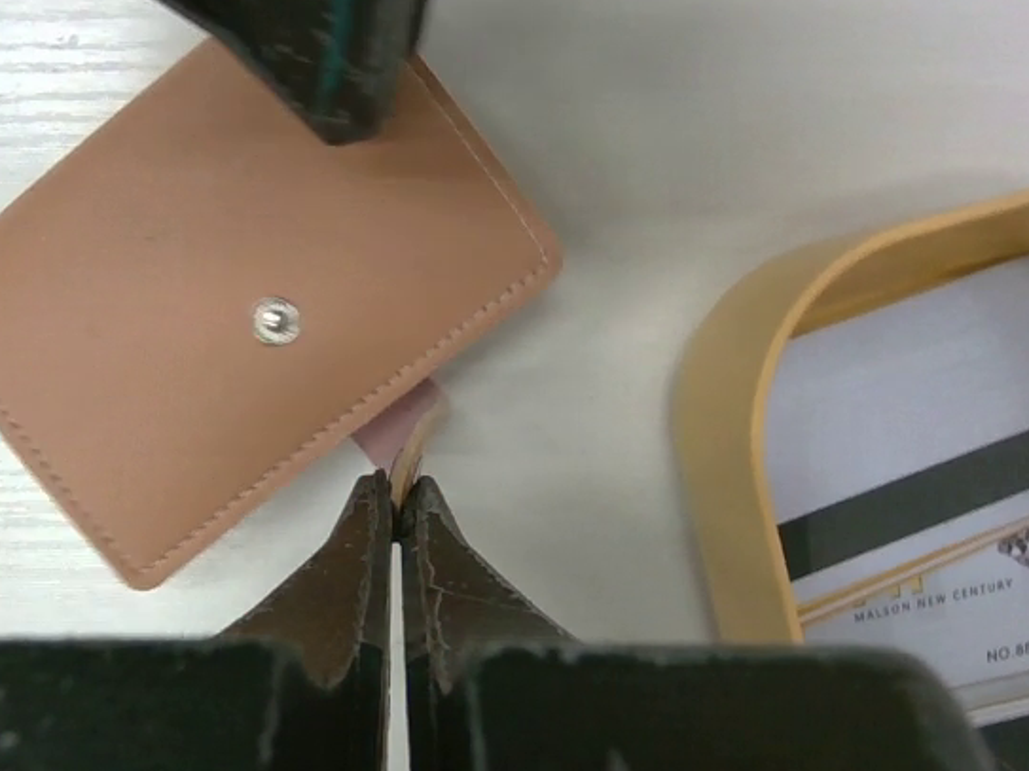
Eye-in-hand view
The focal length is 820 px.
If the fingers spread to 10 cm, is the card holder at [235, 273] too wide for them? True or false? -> False
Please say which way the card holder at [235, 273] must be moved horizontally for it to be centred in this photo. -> right
